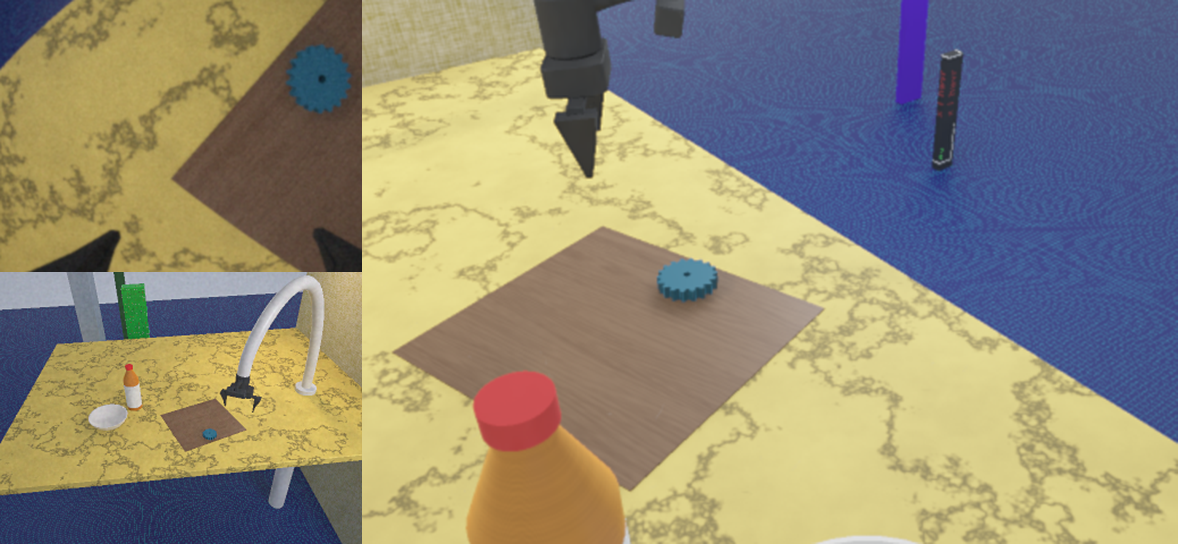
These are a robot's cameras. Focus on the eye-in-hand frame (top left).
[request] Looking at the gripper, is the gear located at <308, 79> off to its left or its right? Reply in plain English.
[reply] Compared with the jaws, the gear located at <308, 79> is off to the right.
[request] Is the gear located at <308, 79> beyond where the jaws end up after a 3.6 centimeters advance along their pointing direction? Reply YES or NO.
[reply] YES
